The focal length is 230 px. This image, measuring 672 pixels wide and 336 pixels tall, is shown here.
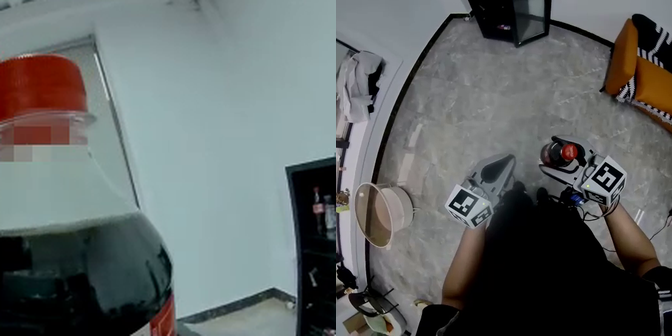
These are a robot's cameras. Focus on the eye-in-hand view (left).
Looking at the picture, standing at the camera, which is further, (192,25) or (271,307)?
(192,25)

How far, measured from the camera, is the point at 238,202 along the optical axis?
73.50 inches

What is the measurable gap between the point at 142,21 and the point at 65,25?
0.654m

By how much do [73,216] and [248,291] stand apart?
6.916ft

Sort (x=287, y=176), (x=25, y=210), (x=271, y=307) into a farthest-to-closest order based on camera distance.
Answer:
(x=271, y=307), (x=287, y=176), (x=25, y=210)

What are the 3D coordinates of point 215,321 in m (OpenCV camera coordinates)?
(0.431, 1.130, 1.620)

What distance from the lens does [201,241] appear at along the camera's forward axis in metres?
1.741

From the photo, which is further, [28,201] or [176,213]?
[176,213]

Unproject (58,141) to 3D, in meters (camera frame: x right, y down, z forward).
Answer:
(-0.030, -0.009, 0.061)

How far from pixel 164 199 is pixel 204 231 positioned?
38.9cm

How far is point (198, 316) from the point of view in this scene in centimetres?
163.7

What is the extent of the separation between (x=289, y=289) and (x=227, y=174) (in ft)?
3.305

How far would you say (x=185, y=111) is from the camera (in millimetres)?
1869

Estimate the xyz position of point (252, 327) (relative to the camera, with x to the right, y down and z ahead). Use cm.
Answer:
(64.9, 103.5, 143.5)

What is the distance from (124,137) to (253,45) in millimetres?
1208

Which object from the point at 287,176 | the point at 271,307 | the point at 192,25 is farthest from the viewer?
the point at 192,25

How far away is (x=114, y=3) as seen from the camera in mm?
1826

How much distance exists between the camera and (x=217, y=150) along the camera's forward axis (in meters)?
1.885

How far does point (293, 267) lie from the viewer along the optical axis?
66.80 inches

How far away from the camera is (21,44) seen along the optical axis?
5.486ft

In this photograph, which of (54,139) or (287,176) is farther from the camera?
(287,176)

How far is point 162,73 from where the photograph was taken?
6.164 feet

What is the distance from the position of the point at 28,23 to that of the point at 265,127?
201.4cm
